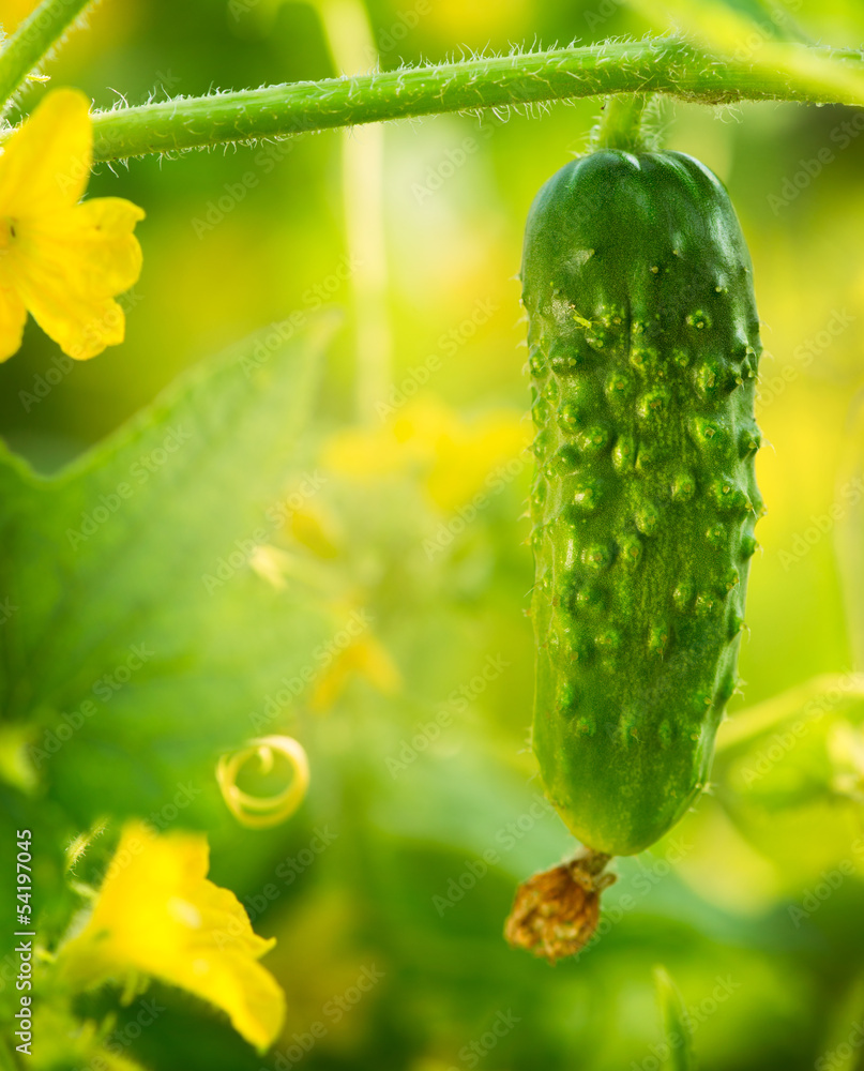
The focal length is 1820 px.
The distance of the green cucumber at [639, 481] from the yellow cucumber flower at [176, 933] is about 9.1 centimetres.
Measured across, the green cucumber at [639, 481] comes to 3.2 centimetres.
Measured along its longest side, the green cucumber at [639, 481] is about 10.0 centimetres.
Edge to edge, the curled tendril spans 1.5 centimetres.
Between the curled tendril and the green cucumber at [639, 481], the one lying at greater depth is the curled tendril.
